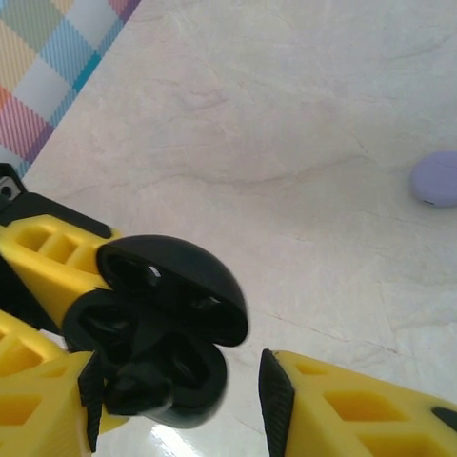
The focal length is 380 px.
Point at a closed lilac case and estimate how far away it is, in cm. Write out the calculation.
Position in the image: (447, 178)
Opposite edges: (446, 150), (446, 207)
Size in the image = 207 − 150 = 57 px
Real size ≈ 5.0 cm
Distance from the camera = focal length × real size / size in the image = 380 × 5.0 / 57 = 33.3 cm
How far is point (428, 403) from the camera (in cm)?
6.3
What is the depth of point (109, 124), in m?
0.61
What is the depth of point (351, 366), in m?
0.31
